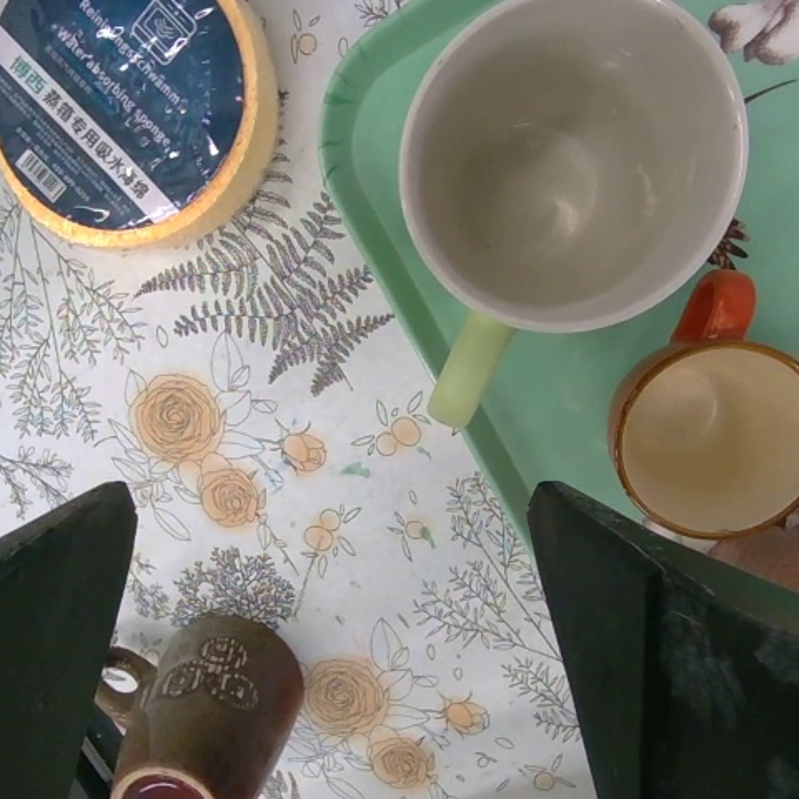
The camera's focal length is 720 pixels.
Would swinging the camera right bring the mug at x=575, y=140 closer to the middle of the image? yes
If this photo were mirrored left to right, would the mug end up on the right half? no
